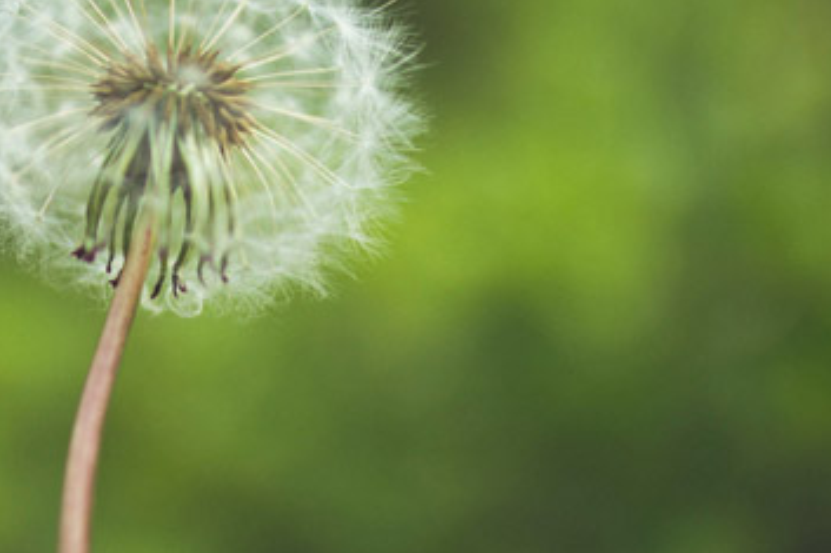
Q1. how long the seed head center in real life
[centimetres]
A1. 1.4 cm

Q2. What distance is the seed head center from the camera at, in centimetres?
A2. 23.3 cm

